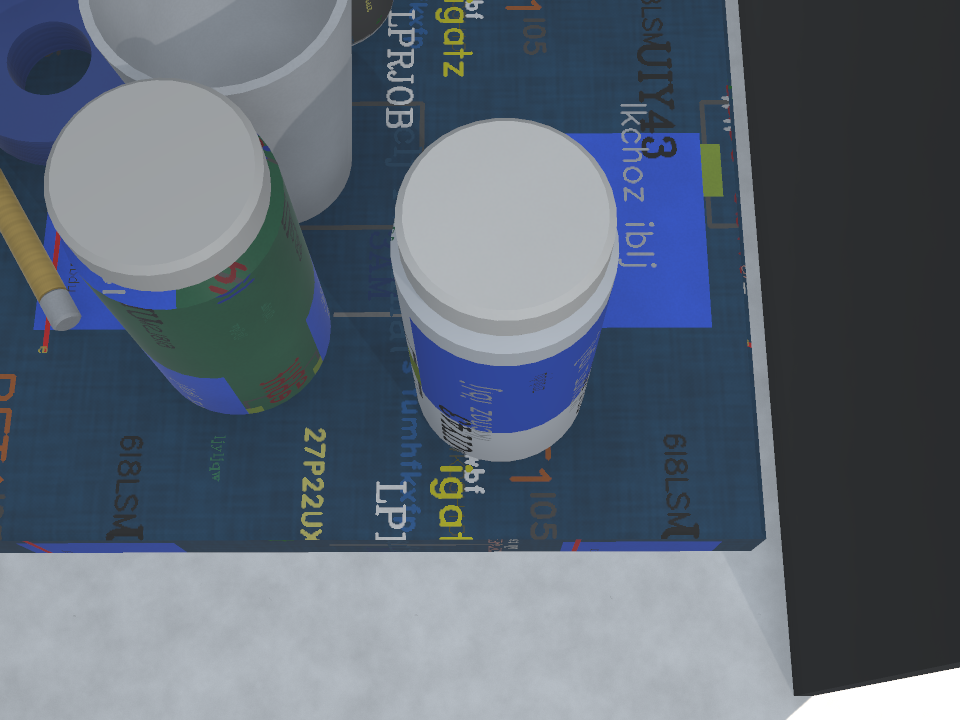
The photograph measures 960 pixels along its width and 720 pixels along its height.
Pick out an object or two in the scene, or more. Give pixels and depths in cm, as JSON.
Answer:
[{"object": "jar", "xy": [190, 241], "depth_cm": 31.1}]

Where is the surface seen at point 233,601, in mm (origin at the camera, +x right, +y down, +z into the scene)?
(-267, 262, 1309)

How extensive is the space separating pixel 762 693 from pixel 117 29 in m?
1.090

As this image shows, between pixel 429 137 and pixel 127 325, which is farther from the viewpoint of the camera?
pixel 429 137

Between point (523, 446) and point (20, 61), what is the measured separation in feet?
0.819

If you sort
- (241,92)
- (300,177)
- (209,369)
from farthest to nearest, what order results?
(300,177), (209,369), (241,92)

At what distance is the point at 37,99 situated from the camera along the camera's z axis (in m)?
0.451

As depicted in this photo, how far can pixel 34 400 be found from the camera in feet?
1.425

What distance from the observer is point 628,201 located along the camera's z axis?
1.502 feet

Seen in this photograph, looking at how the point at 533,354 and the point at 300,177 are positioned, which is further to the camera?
the point at 300,177

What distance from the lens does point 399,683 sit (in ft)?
4.204

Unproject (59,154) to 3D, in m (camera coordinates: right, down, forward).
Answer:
(-0.111, -0.054, 0.319)

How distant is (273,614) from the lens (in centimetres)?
130.5

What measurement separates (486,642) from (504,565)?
8.5 centimetres

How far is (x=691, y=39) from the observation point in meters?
0.480

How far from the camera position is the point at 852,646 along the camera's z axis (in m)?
1.069

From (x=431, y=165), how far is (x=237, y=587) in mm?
1083

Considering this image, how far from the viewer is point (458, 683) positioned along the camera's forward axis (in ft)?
4.203
